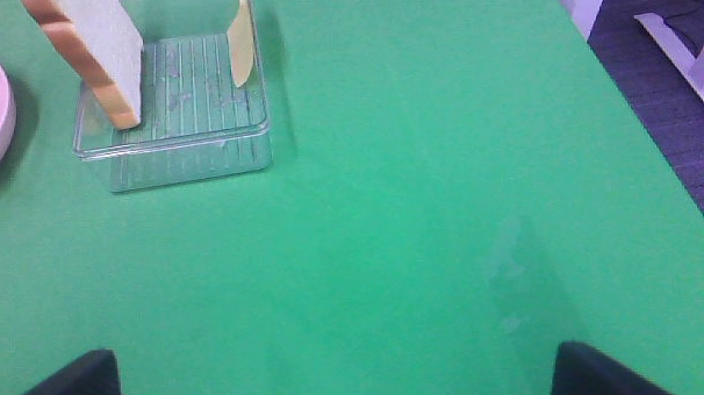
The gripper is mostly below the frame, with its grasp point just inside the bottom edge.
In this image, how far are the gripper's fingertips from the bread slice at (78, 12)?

approx 0.367 meters

